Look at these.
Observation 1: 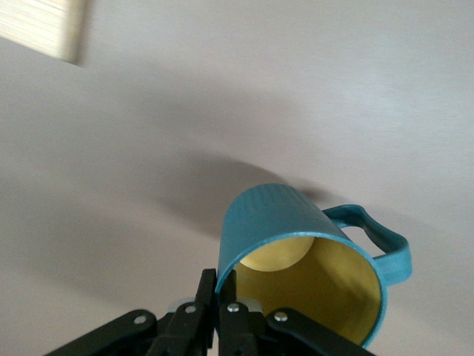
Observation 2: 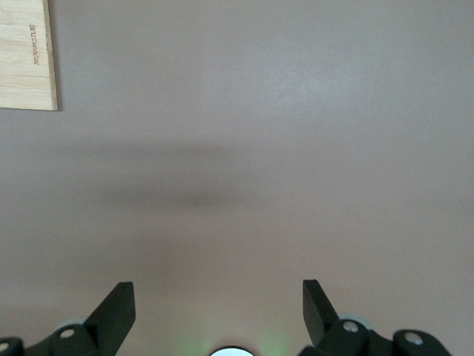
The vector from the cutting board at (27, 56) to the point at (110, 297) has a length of 62 centimeters.
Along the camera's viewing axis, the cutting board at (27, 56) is 55 centimeters out.
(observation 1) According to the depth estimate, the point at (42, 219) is 31 centimeters from the camera.
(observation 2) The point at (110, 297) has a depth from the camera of 14 centimeters.
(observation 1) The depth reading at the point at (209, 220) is 28 centimeters.
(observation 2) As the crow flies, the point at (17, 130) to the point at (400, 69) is 78 centimeters.
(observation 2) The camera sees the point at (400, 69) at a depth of 54 centimeters.
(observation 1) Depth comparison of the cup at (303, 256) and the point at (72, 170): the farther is the point at (72, 170).
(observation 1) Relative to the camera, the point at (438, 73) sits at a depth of 22 centimeters.
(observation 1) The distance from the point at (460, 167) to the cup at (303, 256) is 15 centimeters.
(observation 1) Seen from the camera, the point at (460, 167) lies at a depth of 23 centimeters.
